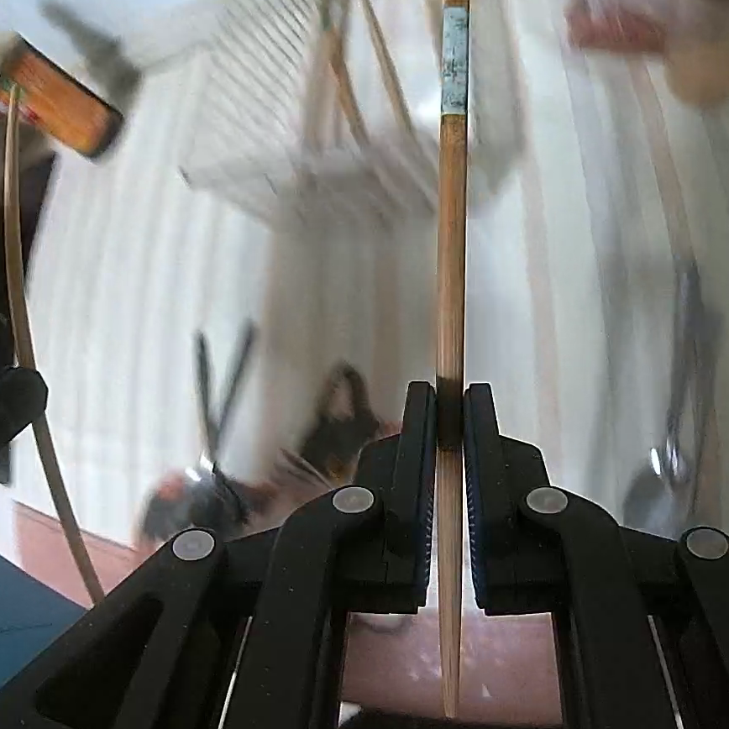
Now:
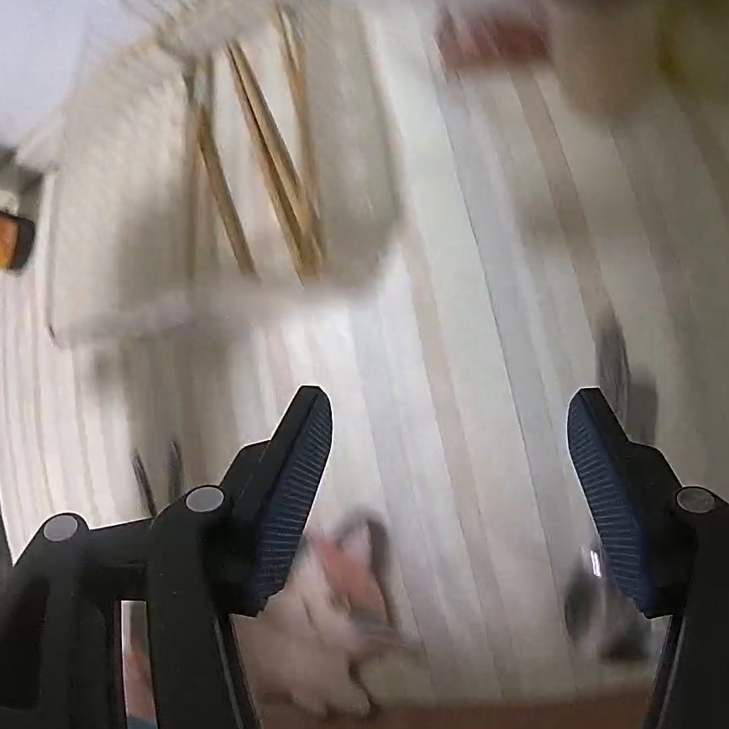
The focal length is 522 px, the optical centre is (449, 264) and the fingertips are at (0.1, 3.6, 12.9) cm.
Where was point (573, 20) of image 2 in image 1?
[698, 15]
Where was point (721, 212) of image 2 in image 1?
out of view
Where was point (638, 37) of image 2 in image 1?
out of view
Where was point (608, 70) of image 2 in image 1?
[713, 67]
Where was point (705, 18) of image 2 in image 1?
out of view
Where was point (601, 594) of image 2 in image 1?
[667, 490]
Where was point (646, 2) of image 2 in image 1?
out of view
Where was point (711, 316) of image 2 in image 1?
out of view
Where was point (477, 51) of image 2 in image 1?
[607, 30]
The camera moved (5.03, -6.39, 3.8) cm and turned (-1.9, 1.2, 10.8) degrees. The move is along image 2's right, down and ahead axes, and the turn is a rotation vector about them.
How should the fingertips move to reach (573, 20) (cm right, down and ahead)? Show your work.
Same point in image 1: (698, 15)
Lens distortion: too large to triangulate
Depth by eye ≈ 19.2 cm
Right of the camera ≈ 5.1 cm
Down from the camera ≈ -10.0 cm
From the fingertips = (right, down, depth) − fingertips = (5.1, -10.0, 19.2) − (0.1, 3.6, 12.9) = (5.0, -13.6, 6.3) cm
Would closing now pinch that exact spot? no
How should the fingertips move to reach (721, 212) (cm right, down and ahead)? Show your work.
Same point in image 1: out of view, so can't triangulate
Depth by eye ≈ 23.2 cm
Right of the camera ≈ 13.5 cm
Down from the camera ≈ -2.6 cm
From the fingertips = (right, down, depth) − fingertips = (13.5, -2.6, 23.2) − (0.1, 3.6, 12.9) = (13.4, -6.2, 10.3) cm
Would closing now pinch that exact spot? no
